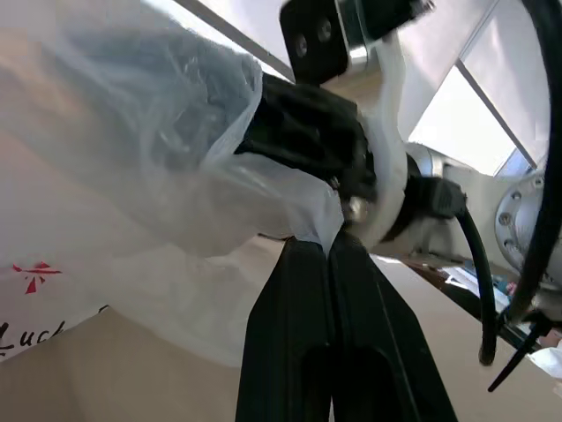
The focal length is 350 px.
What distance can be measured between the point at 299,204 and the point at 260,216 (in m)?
0.01

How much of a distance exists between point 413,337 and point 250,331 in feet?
0.10

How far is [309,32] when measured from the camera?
141mm

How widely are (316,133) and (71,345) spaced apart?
0.532ft

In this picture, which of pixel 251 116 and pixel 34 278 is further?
pixel 34 278

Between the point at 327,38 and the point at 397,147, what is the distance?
52 millimetres

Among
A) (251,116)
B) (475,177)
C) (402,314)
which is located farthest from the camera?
(475,177)

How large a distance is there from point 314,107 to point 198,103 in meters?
0.03

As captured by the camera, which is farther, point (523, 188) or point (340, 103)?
point (523, 188)

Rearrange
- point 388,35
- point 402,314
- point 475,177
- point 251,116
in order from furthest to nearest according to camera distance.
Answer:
point 475,177, point 388,35, point 251,116, point 402,314

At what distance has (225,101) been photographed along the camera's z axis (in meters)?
0.09

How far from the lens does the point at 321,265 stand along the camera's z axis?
0.243 ft

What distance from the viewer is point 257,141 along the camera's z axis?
0.10 m

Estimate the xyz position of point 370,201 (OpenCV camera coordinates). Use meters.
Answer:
(0.031, -0.003, 0.121)

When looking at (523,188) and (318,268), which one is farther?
(523,188)

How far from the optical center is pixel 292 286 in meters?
0.07

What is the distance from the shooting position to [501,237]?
6.85 inches

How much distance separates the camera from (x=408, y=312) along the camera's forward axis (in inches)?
2.61

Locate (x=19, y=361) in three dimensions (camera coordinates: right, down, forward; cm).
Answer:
(-11.8, 6.8, 15.5)

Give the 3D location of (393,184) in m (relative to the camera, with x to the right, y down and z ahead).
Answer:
(0.039, -0.009, 0.120)

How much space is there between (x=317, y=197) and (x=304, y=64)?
84mm

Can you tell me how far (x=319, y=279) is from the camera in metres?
0.07

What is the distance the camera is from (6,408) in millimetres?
137
